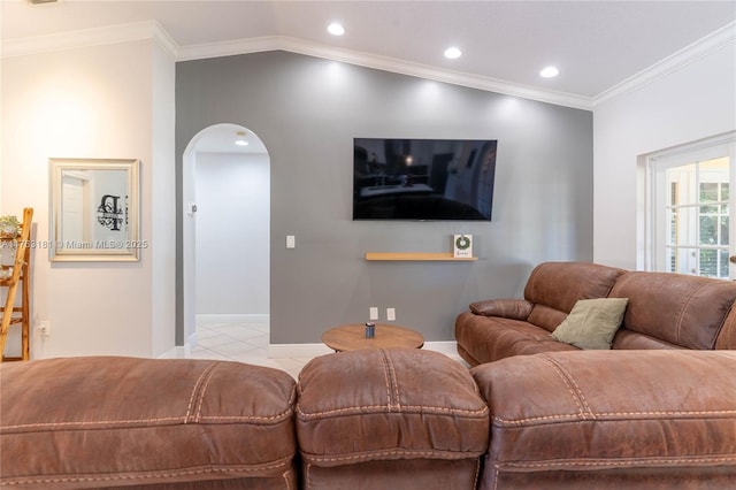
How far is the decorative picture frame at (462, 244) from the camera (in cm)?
368.2
